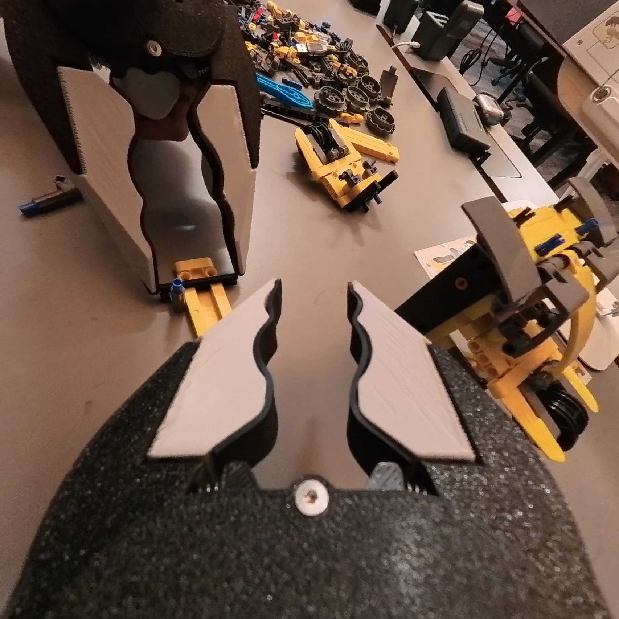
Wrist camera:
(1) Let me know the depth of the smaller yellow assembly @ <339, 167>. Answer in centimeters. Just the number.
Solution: 27.7
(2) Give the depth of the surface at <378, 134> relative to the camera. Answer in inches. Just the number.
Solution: 14.4
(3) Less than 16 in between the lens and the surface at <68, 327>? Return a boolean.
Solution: true
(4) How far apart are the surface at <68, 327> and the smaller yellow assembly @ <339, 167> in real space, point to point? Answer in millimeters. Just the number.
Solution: 243
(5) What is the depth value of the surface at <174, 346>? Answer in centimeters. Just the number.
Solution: 17.4
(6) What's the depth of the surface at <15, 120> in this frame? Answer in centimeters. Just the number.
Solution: 20.3
